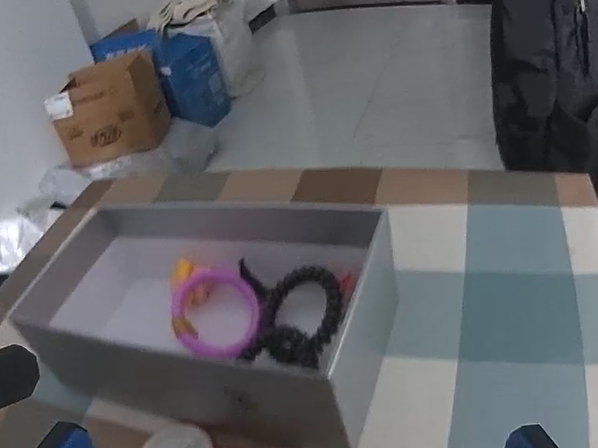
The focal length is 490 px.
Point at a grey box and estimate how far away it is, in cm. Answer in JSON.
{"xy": [95, 311], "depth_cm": 29.0}
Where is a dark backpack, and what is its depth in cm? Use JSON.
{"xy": [573, 92], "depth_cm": 38.4}
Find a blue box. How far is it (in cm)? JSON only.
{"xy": [189, 71], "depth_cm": 130.1}
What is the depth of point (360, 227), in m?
0.234
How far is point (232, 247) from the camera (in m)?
0.273
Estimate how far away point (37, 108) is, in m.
1.111
